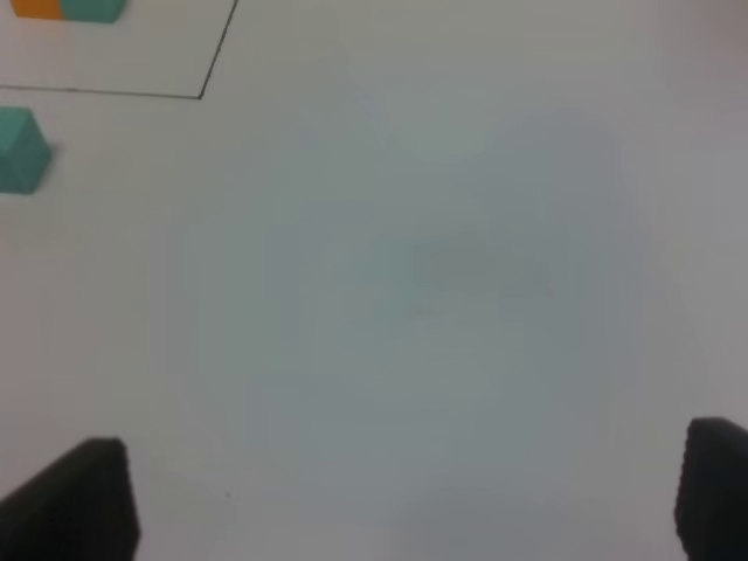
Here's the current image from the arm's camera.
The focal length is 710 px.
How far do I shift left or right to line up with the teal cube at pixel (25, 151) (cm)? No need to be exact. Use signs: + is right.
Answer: -22
